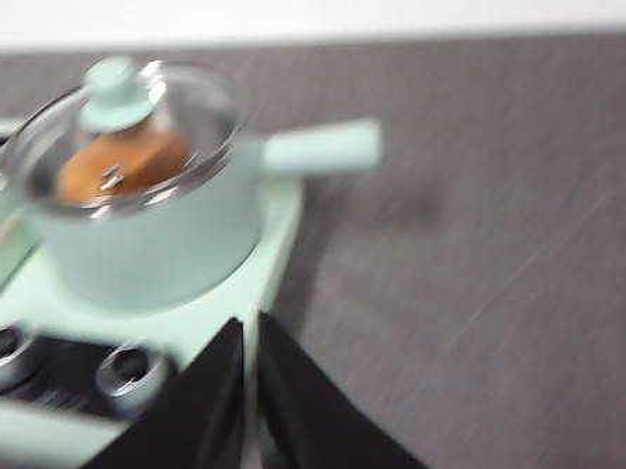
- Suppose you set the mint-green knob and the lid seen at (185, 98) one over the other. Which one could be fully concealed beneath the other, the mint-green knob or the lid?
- the mint-green knob
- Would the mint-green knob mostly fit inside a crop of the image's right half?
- no
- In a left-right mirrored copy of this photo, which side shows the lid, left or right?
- right
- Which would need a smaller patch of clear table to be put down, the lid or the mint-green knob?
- the mint-green knob
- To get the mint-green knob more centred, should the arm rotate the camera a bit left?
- yes
